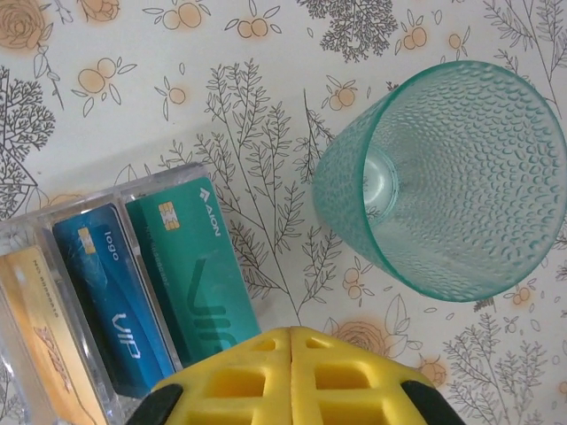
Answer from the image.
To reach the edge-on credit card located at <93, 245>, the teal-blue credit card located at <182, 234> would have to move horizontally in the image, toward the left.
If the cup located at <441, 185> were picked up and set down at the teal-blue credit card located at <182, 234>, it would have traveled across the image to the left.
